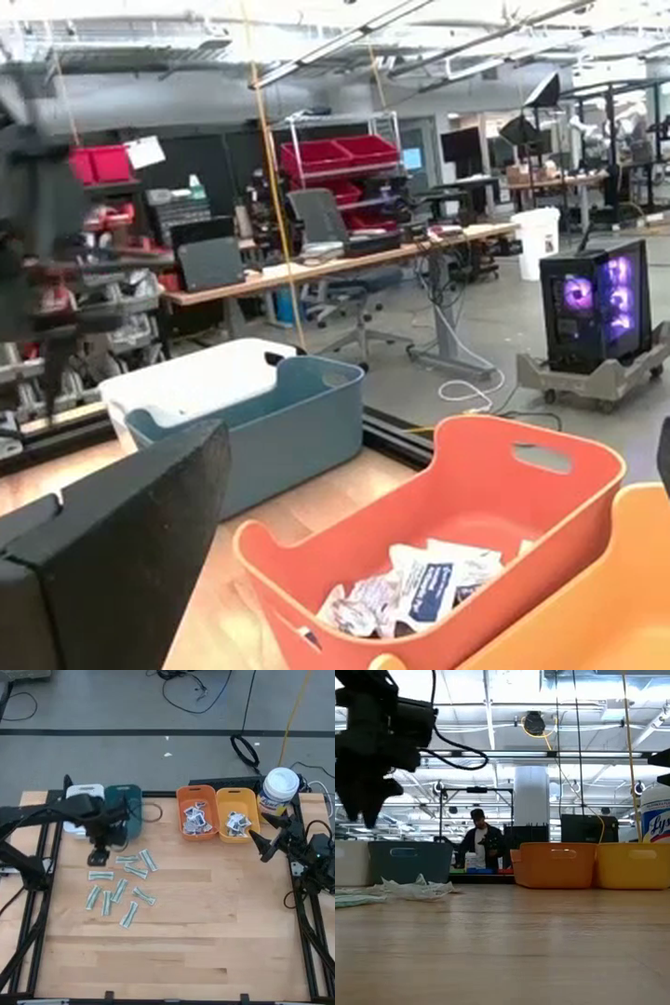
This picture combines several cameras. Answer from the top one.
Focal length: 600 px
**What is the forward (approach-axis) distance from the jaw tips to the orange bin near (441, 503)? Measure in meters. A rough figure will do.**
0.27 meters

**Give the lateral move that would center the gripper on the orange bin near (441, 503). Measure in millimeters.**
32 millimeters to the right

